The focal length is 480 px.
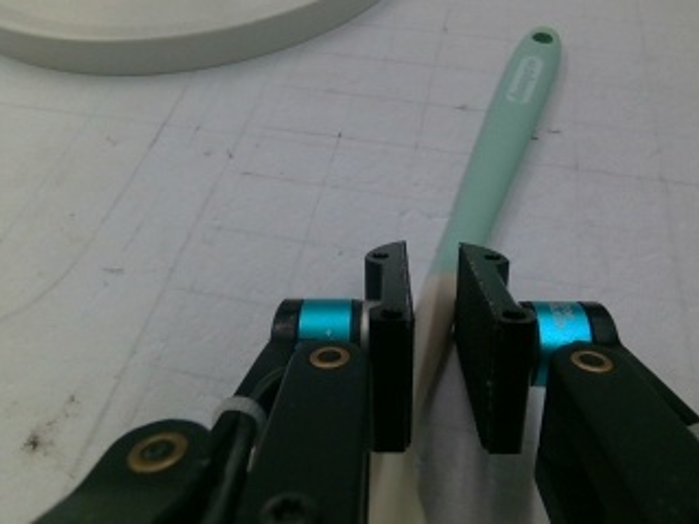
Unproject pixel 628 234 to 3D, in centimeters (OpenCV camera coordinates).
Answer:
(7.5, -0.7, 12.2)

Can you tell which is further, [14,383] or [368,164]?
[368,164]

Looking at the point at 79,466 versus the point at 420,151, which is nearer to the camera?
the point at 79,466

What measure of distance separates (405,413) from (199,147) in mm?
109

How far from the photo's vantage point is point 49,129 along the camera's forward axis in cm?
15.9

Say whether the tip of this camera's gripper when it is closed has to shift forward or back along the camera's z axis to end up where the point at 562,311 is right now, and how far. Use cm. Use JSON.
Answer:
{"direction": "back", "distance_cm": 3.7}

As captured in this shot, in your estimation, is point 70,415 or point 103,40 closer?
point 70,415

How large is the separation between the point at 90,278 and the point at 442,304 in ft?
0.299

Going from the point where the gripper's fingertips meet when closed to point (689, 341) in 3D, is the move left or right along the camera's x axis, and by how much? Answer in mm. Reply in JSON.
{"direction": "right", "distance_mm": 62}

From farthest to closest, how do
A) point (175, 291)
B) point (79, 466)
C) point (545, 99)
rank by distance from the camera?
point (545, 99) → point (175, 291) → point (79, 466)

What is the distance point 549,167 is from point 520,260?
0.036m

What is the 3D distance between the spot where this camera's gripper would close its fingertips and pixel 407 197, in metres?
0.034

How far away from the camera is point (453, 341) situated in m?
0.096

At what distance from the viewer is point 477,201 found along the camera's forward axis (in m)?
0.118

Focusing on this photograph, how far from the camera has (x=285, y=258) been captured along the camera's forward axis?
0.414ft

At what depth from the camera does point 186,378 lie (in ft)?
0.365

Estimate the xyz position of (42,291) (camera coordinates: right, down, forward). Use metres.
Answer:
(-0.078, 0.008, 0.127)

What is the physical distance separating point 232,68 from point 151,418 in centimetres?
11.9

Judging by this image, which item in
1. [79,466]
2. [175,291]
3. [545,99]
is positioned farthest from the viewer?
[545,99]

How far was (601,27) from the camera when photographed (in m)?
0.170

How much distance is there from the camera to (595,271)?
117mm

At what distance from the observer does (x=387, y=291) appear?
8.2 centimetres

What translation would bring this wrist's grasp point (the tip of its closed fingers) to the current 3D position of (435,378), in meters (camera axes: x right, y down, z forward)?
(-0.002, 0.015, -0.020)

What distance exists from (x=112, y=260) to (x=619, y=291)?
131mm

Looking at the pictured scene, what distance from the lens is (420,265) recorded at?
107 mm

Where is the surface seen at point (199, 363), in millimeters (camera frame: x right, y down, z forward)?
(-34, 24, 113)

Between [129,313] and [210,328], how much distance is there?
0.070ft
